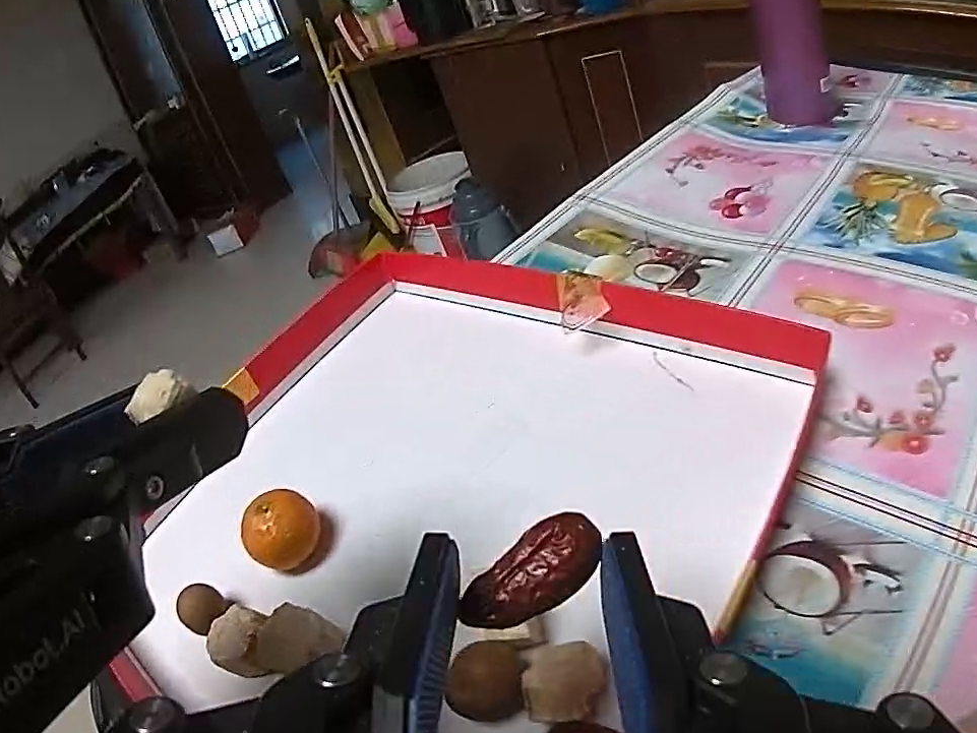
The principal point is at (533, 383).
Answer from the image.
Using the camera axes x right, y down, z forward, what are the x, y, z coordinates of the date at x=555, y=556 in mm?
(5, 32, 116)
